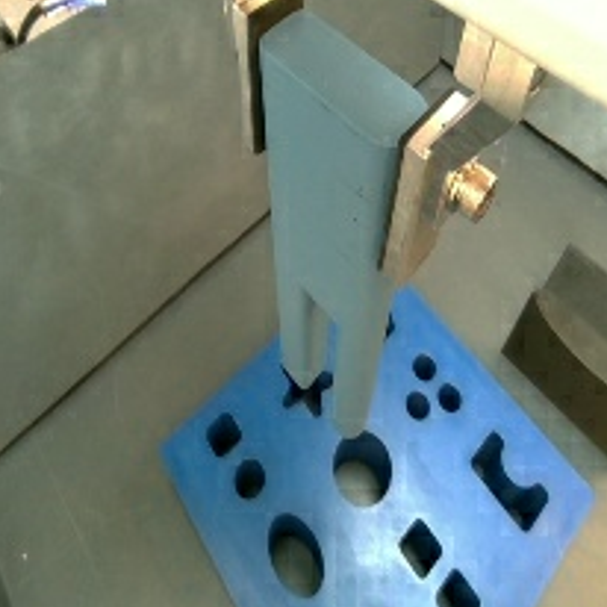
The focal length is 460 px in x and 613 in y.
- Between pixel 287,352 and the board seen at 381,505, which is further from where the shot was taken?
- The board seen at 381,505 is further away.
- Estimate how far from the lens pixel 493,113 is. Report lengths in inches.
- 3.9 inches or so.
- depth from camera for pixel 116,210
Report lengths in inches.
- Its depth is about 16.8 inches.
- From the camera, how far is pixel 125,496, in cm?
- Close to 38.7 centimeters.
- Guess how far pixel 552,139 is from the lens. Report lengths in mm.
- It's 572 millimeters away.
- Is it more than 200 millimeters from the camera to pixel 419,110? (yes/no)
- no
